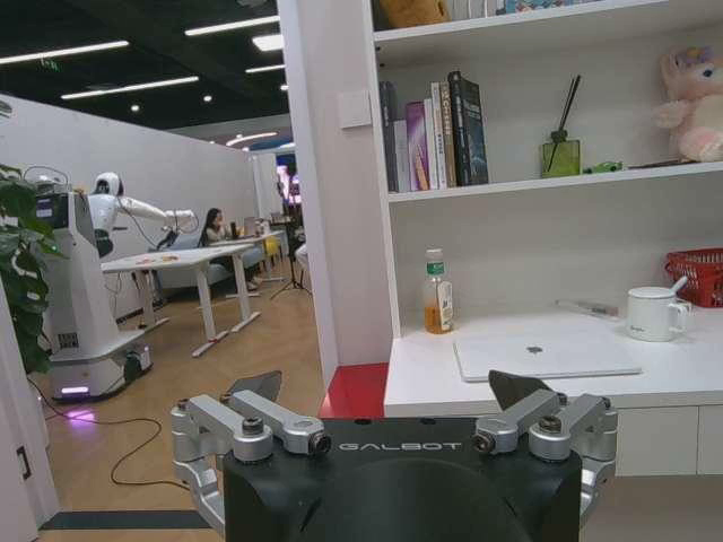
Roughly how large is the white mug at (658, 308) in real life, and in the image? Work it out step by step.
Actual span ~ 10.5 cm
Edge pixels: (657, 342), (659, 288)
Apparent span = sqrt((659 - 657)**2 + (342 - 288)**2) = 54 px
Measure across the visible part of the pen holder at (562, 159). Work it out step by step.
Actual span ~ 9.3 cm
Edge pixels: (541, 159), (580, 159)
Apparent span = 580 - 541 = 39 px
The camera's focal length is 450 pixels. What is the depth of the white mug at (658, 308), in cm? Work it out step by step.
Distance from the camera = focal length * actual span / apparent span = 450 * 10.5 / 54 = 87.5 cm
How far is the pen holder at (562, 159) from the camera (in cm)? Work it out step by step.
Distance from the camera = focal length * actual span / apparent span = 450 * 9.3 / 39 = 107.3 cm
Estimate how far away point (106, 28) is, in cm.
528.9
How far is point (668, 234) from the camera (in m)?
1.162
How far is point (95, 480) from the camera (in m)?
1.906
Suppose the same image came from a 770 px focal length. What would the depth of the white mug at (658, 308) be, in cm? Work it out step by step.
Distance from the camera = focal length * actual span / apparent span = 770 * 10.5 / 54 = 149.7 cm
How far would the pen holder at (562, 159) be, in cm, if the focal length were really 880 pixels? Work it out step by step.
Distance from the camera = focal length * actual span / apparent span = 880 * 9.3 / 39 = 209.8 cm
